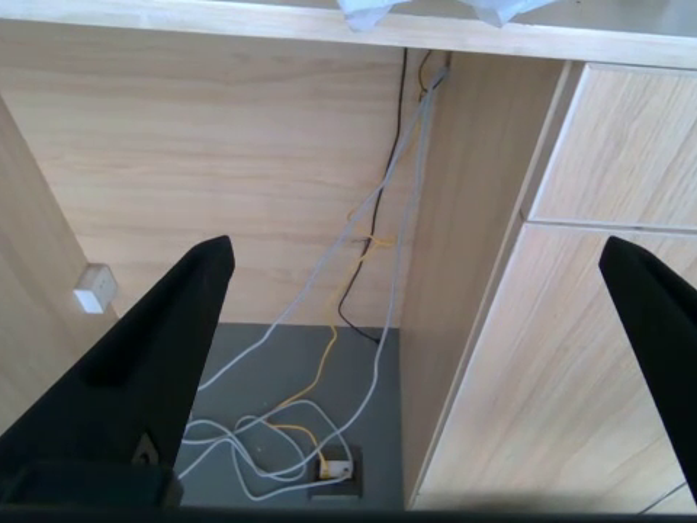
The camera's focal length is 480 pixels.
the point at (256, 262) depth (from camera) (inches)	45.1
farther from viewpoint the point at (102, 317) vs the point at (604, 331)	point at (102, 317)
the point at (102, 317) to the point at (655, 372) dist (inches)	51.0
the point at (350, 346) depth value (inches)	48.7
